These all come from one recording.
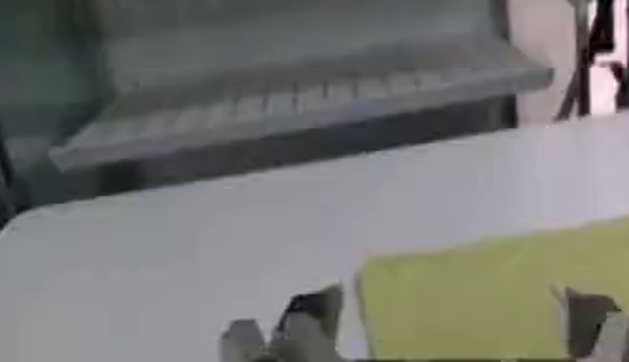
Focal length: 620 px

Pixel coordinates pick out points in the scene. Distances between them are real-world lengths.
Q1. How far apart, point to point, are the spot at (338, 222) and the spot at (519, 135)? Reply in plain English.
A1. Best guess: 24.8 cm.

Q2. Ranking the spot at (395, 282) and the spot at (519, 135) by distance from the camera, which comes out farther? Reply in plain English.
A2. That's the spot at (519, 135).

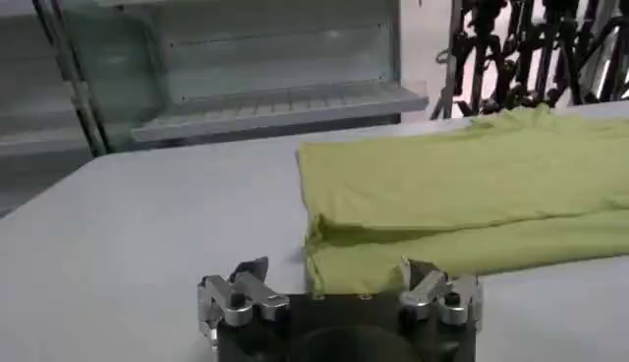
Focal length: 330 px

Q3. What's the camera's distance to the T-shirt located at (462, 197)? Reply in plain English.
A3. The depth is 31.9 cm.

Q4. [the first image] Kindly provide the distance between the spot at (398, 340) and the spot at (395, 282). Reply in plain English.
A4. Around 6.5 cm, point to point.

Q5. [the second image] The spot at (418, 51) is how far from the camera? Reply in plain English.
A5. Somewhere near 131.1 cm.

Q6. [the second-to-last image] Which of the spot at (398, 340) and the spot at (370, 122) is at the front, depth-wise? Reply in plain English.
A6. The spot at (398, 340) is in front.

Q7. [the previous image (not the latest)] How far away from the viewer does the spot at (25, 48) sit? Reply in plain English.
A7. Close to 133.6 cm.

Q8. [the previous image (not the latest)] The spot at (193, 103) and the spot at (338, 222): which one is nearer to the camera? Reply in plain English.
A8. It's the spot at (338, 222).

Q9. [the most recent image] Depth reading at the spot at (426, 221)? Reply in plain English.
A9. It's roughly 28.6 cm from the lens.

